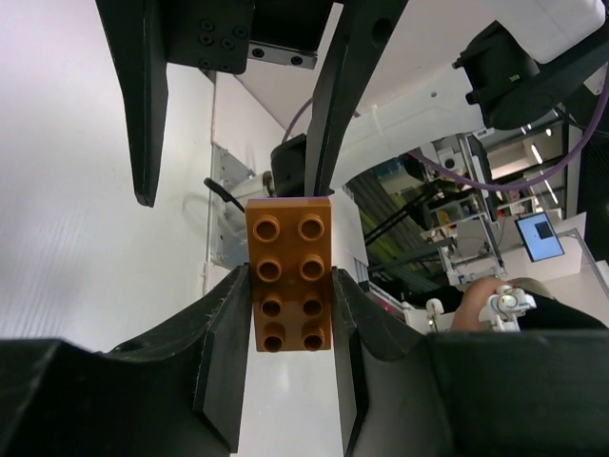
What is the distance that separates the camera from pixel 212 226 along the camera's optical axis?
0.51 metres

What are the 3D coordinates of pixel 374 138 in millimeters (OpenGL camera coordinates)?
(75, 103, -424)

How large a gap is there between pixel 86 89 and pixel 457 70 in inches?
15.48

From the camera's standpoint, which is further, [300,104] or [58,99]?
[300,104]

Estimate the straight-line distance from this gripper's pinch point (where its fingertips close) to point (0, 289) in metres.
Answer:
0.25

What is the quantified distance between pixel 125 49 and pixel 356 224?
94.7 cm

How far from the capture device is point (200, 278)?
45.3 centimetres

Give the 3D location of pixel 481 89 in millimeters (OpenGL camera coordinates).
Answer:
(173, 140, -370)

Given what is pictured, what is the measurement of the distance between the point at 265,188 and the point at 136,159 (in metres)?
0.36

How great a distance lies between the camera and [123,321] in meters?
0.35

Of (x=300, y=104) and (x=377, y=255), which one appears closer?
(x=300, y=104)

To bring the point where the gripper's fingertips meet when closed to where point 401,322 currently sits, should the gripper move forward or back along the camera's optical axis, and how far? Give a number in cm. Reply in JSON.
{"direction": "back", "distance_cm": 6.0}

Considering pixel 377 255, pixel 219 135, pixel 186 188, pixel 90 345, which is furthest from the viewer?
pixel 377 255

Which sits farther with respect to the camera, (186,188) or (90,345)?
(186,188)

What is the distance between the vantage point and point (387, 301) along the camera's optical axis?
979 millimetres

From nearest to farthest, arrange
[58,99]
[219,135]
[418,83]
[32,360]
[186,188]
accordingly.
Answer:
[32,360] → [58,99] → [186,188] → [219,135] → [418,83]

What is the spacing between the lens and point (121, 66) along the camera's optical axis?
13.0 cm

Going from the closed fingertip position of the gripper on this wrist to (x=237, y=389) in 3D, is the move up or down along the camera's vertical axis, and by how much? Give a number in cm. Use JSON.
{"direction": "down", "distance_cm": 3.0}

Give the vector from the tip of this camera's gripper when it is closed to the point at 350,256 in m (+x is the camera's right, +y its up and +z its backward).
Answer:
(0.112, -0.050, -0.779)

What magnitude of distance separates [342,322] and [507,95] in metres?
0.34

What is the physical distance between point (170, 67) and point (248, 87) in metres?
0.20

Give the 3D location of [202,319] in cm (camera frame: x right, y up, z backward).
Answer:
(-2.6, -2.2, -9.1)

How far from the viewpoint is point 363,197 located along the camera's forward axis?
3.87 metres

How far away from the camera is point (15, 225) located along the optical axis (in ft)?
0.96

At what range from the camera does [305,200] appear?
0.456 feet

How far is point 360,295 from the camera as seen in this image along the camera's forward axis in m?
0.11

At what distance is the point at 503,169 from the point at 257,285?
426.8 centimetres
